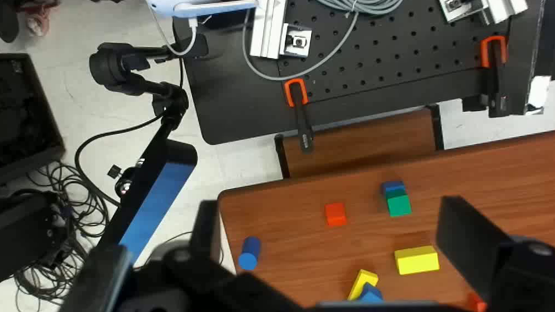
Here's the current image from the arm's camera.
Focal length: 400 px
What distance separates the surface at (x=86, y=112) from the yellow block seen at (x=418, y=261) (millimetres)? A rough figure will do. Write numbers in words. one thousand two hundred ninety-four millimetres
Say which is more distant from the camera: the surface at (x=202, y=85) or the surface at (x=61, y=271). the surface at (x=61, y=271)
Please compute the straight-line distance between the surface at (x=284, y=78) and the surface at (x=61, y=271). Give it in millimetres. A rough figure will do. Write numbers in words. one thousand four hundred thirty-six millimetres
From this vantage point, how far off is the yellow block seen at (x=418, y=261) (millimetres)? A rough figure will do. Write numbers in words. six hundred sixty-three millimetres
